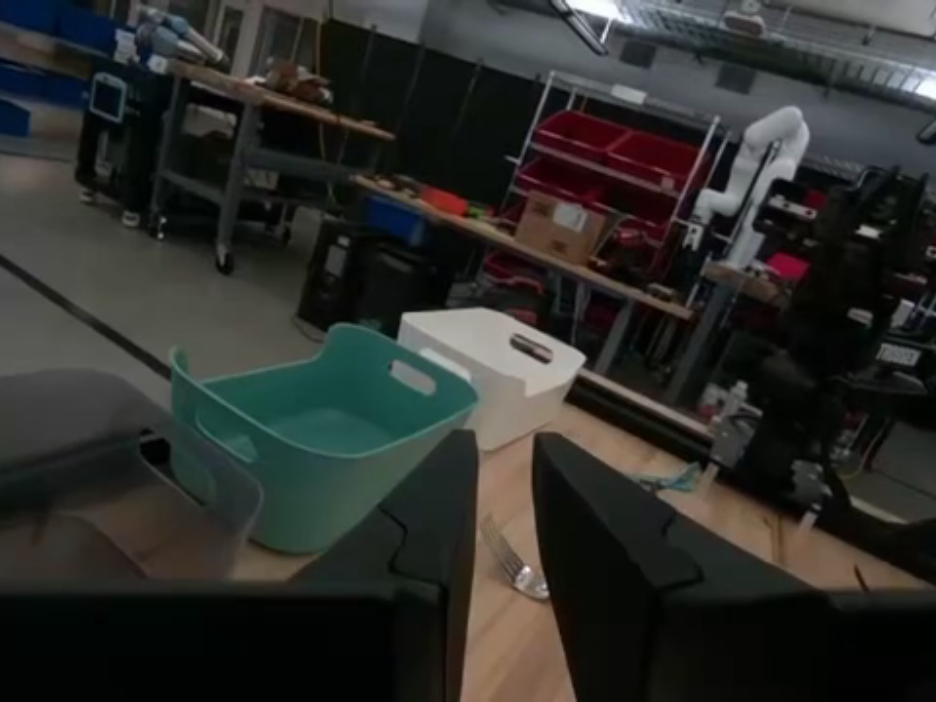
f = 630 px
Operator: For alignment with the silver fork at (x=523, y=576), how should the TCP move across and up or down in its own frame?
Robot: Right: 3.3 centimeters, then down: 22.3 centimeters.
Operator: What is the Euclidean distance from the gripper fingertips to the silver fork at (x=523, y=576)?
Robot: 33.3 centimeters.
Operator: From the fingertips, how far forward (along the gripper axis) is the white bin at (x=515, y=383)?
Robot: 41.2 centimeters.
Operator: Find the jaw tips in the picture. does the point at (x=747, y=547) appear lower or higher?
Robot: Lower.
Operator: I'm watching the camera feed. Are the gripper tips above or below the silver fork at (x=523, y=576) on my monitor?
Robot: Above.
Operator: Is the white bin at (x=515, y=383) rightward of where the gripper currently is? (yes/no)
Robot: Yes.
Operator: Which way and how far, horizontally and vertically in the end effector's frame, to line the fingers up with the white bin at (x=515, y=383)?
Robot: Right: 4.0 centimeters, then down: 15.3 centimeters.
